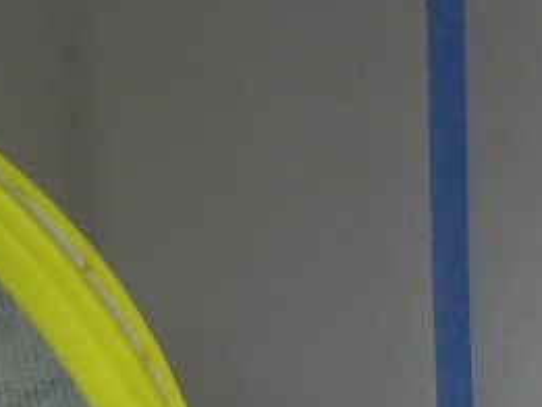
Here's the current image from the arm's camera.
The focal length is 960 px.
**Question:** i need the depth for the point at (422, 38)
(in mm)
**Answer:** 263 millimeters.

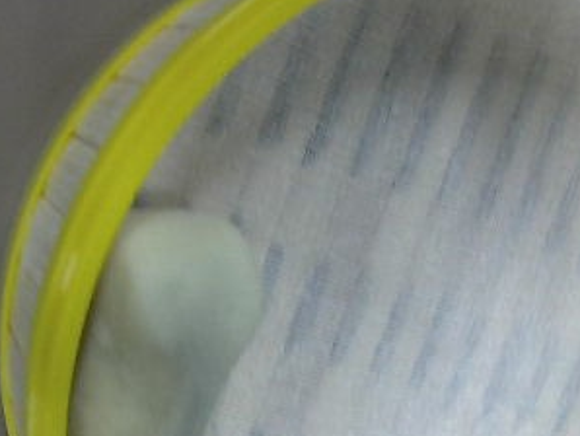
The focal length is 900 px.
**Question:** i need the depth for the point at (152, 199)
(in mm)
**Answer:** 212 millimeters.

